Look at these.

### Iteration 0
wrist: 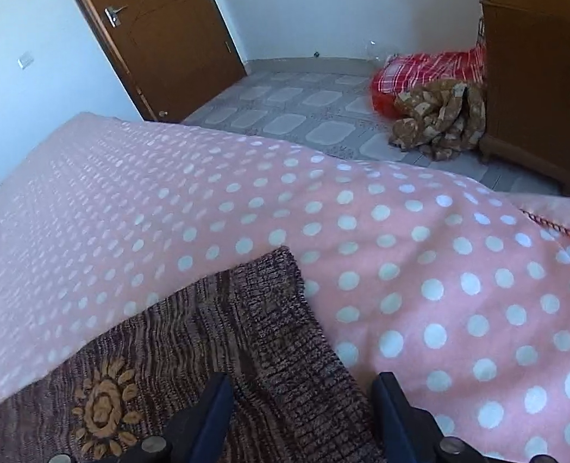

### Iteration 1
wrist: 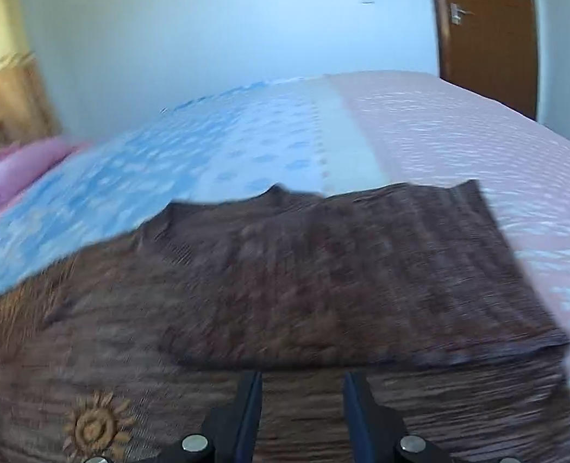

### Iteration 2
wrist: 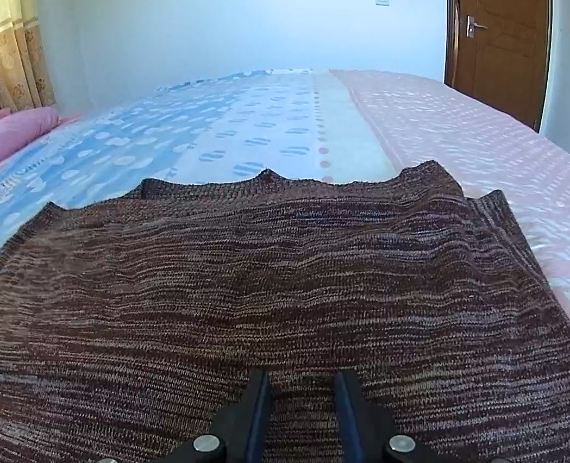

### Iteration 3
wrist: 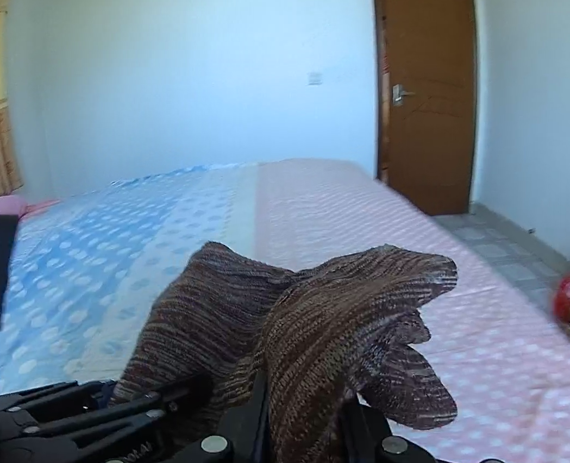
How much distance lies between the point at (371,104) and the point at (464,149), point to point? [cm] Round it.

About 84 cm.

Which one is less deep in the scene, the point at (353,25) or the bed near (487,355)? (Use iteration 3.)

The bed near (487,355).

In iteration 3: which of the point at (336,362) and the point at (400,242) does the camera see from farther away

The point at (400,242).

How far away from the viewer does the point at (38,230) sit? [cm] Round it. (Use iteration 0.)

About 35 cm.

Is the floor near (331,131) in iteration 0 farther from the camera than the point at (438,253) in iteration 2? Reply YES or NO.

YES.

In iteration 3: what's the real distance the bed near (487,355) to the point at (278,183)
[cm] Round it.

About 81 cm.

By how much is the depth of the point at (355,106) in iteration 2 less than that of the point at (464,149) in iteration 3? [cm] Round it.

178 cm.

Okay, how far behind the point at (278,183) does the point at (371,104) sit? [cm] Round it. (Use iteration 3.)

About 119 cm.

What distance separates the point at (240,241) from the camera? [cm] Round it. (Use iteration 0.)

About 19 cm.

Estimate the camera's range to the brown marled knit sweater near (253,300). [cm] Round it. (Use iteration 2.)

About 15 cm.

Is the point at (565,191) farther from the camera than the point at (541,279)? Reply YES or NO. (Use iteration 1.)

YES.

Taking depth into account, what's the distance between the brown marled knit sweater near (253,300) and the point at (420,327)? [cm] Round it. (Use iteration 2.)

About 8 cm.

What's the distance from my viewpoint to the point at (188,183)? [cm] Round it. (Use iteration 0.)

About 26 cm.

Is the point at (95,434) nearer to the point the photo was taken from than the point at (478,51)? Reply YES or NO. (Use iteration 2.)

YES.

